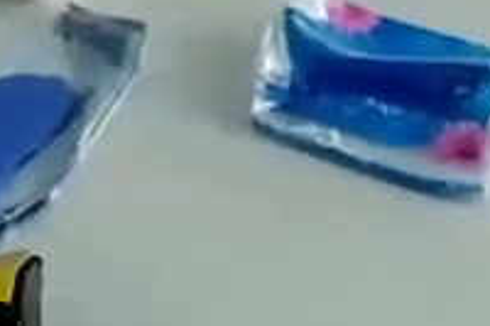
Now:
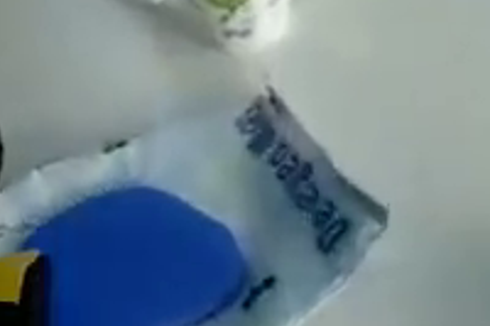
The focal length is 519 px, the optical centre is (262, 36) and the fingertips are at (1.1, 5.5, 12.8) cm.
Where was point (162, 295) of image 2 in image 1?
[28, 127]
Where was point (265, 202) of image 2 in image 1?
[79, 58]
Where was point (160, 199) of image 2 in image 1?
[14, 80]
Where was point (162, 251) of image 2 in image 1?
[23, 102]
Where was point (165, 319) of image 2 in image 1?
[35, 138]
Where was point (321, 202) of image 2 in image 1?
[110, 40]
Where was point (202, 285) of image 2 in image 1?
[52, 112]
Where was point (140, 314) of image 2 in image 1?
[18, 142]
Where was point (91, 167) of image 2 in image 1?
out of view
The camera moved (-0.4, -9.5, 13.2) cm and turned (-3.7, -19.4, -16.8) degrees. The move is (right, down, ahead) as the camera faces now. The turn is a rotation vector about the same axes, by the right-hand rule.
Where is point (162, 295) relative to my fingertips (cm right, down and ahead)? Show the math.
Match in image 1: (28, 127)
Lens distortion: too large to triangulate
Estimated depth: about 18.2 cm
Right of the camera: about -3.9 cm
Down from the camera: about 10.1 cm
Offset = (right, down, depth) - fingertips = (-3.9, 10.1, 18.2) - (1.1, 5.5, 12.8) = (-5.0, 4.6, 5.4) cm
Would closing now pinch that exact spot? no
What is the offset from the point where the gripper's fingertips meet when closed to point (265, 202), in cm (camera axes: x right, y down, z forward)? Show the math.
Match in image 1: (79, 58)
Lens distortion: small
Corrected for the turn = (79, 58) rotated by (3.7, 19.4, 16.8) degrees = (265, -2)
Disparity in y = -2 - 202 = -204 px
Pixels from centre = -2 - 36 = -38 px
Depth = (focal length * move down - pixels from centre * move ahead) / disparity = (519 * (-9.5) - (-38) * 13.2) / (-204) = (-4930.5 - (-501.6)) / (-204) = -4428.9 / (-204) = 21.7 cm
Right of the camera: about 0.1 cm
Down from the camera: about 7.2 cm
Offset = (right, down, depth) - fingertips = (0.1, 7.2, 21.7) - (1.1, 5.5, 12.8) = (-1.0, 1.7, 8.9) cm
Would closing now pinch that exact spot? no
